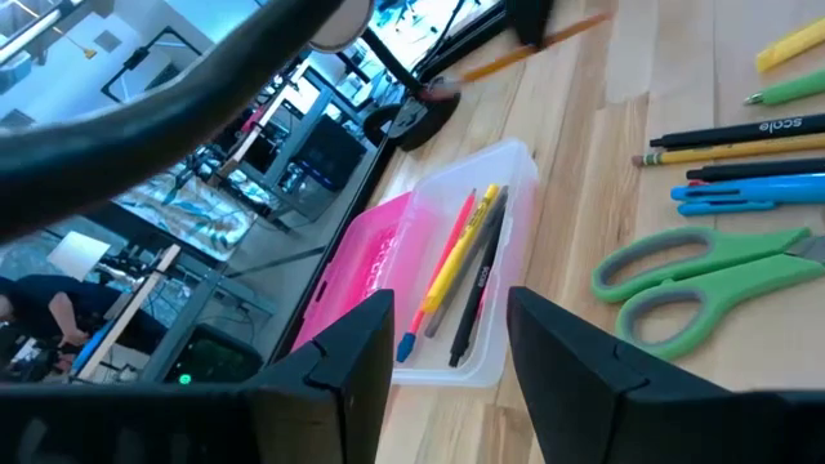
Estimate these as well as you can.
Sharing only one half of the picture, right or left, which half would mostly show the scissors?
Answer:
Right
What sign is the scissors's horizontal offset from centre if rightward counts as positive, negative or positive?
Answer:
Positive
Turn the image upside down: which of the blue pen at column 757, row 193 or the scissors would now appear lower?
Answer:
The blue pen
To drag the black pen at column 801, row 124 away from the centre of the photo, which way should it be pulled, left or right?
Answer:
Right
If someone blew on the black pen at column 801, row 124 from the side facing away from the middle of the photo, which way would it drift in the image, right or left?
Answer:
Left
